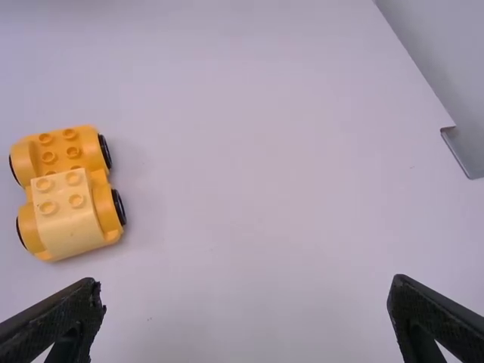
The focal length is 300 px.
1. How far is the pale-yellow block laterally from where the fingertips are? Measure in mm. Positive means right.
-106
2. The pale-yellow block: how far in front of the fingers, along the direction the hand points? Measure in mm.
78
